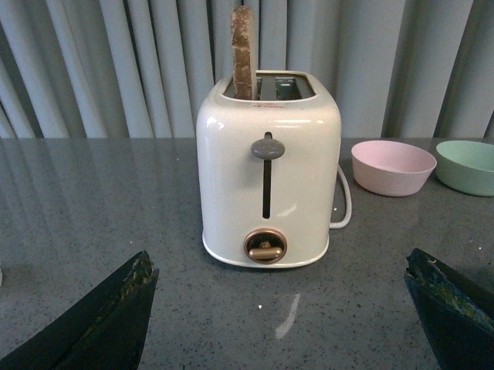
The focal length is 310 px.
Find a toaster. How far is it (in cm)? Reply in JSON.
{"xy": [268, 149], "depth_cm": 21.6}
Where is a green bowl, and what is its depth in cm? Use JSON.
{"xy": [471, 171], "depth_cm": 41.2}
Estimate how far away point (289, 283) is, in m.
0.294
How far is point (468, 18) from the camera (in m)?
0.539
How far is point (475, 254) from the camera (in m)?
0.327
